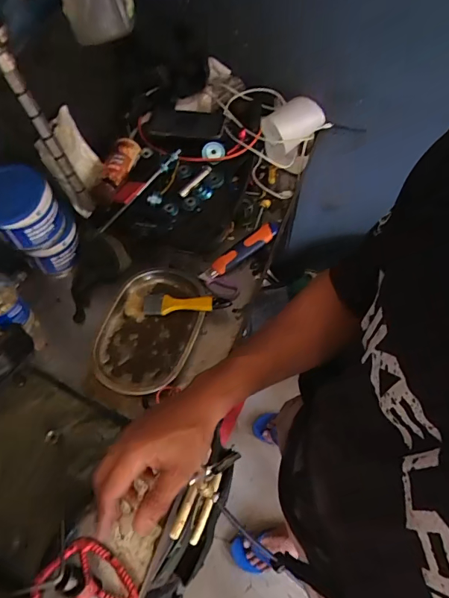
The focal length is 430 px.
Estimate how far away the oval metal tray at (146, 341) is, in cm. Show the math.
Opposite edges: (180, 271), (118, 393)
True size across the view ≈ 22.2 cm
Size in the image = sqrt((180 - 118)^2 + (393 - 271)^2) = 137 px
Depth = focal length * true size / size in the image = 430 * 22.2 / 137 = 69.7 cm
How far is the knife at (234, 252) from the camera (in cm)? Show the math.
Opposite edges: (202, 279), (279, 224)
True size across the view ≈ 16.9 cm
Size in the image = sqrt((279 - 202)^2 + (279 - 224)^2) = 95 px
Depth = focal length * true size / size in the image = 430 * 16.9 / 95 = 76.5 cm
